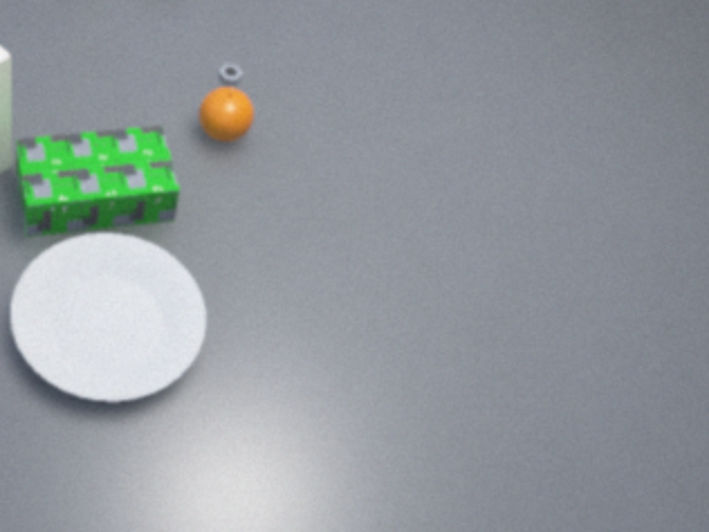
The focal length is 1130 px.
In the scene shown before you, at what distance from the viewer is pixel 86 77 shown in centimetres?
139.4

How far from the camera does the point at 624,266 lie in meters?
1.411

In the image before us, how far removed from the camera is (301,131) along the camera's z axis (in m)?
1.422

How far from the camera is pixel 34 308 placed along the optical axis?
46.24 inches

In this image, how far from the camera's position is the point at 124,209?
1250 mm

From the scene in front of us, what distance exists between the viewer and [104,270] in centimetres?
123.0
